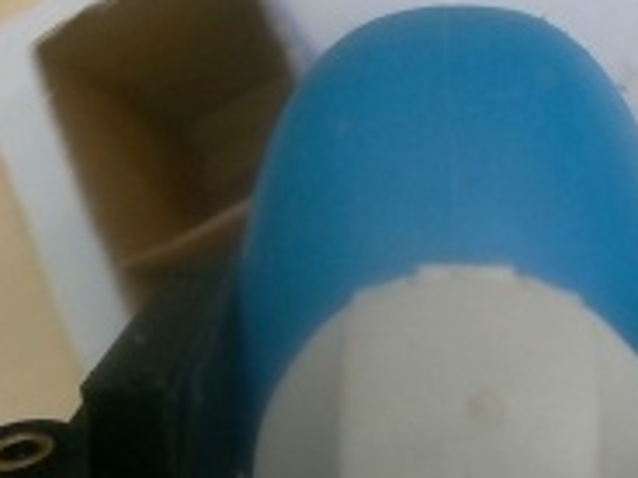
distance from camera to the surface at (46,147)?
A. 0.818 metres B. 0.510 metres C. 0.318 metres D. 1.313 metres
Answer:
B
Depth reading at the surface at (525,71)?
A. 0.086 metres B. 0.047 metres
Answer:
A
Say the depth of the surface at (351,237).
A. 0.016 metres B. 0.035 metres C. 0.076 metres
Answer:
C
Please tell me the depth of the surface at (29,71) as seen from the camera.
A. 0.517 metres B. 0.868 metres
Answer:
A
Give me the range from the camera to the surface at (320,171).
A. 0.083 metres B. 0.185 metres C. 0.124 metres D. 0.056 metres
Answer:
A
